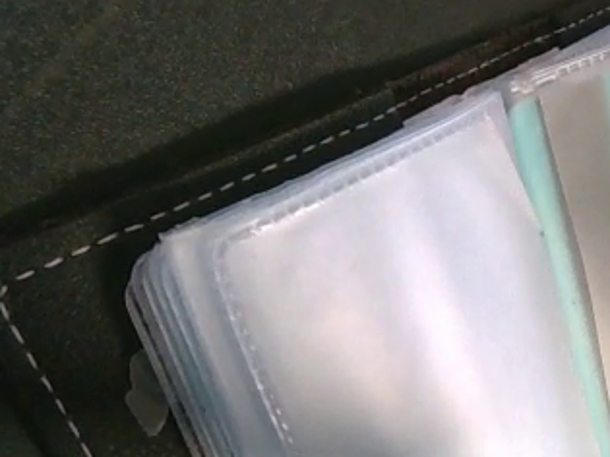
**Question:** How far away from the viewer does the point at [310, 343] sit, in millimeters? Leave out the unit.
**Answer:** 92

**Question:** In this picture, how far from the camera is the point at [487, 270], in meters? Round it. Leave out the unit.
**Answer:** 0.11

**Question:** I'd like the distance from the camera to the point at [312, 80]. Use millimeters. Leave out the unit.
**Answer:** 106

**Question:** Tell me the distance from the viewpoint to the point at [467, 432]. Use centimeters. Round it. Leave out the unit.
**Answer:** 11

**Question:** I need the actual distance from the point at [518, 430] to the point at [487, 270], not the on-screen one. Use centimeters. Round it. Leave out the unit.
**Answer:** 3

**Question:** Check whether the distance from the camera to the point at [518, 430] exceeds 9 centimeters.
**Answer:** Yes

